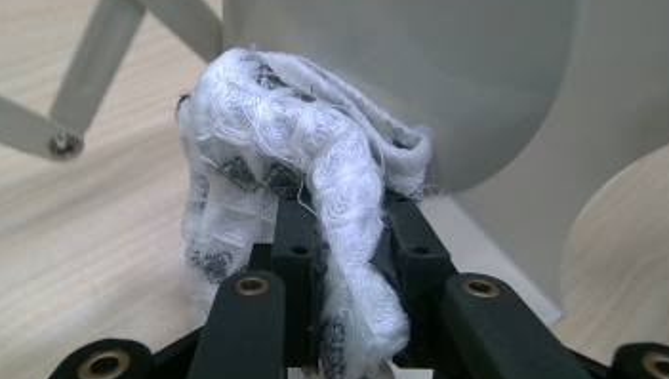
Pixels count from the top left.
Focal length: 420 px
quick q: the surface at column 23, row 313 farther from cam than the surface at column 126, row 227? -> no
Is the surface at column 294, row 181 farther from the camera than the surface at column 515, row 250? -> no
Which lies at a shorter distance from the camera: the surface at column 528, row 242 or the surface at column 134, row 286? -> Comparing the surface at column 528, row 242 and the surface at column 134, row 286, the smaller distance from the camera belongs to the surface at column 134, row 286.
